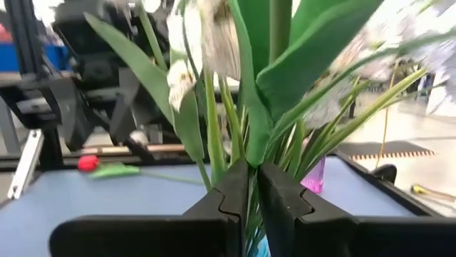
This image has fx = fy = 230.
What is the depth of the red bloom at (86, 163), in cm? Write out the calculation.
Physical size ~ 4.5 cm
Opposite edges: (78, 163), (98, 163)
Apparent size = 98 - 78 = 20 px
Depth = focal length * physical size / apparent size = 230 * 4.5 / 20 = 51.8 cm
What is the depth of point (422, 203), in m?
0.42
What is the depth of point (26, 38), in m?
0.46
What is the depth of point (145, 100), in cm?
22.8
